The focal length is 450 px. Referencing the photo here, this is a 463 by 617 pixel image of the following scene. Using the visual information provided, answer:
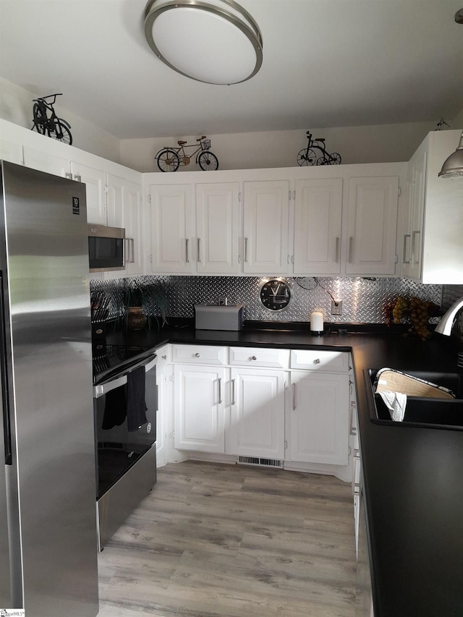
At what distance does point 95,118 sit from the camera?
10.8 feet

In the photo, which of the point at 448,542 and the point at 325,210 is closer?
the point at 448,542

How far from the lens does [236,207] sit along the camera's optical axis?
137 inches

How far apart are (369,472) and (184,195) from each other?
110 inches

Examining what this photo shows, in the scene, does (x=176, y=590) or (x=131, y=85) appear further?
(x=131, y=85)

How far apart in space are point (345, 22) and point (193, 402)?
2505 mm

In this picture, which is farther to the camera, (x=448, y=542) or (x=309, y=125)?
(x=309, y=125)

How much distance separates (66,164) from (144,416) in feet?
5.13

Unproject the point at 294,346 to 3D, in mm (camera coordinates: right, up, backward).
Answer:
(430, -259, -3105)

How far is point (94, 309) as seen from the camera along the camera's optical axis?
3318 millimetres

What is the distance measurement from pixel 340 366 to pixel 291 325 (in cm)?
75

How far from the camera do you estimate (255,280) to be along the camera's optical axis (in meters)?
3.79

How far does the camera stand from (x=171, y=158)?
12.5 ft

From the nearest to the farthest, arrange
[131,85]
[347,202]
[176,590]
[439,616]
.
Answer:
[439,616], [176,590], [131,85], [347,202]

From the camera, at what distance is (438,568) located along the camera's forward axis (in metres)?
0.85

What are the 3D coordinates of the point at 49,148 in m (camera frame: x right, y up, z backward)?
(-0.98, 0.87, -2.44)

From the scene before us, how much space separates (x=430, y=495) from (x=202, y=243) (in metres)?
2.74

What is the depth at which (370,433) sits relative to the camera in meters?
1.54

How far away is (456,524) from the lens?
39.3 inches

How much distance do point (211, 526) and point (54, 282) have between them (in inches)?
68.3

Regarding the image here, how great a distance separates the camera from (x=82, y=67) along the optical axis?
7.86ft

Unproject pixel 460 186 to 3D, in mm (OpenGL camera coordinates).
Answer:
(1177, 625, -2320)

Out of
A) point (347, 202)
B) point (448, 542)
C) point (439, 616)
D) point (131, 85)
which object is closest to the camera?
point (439, 616)
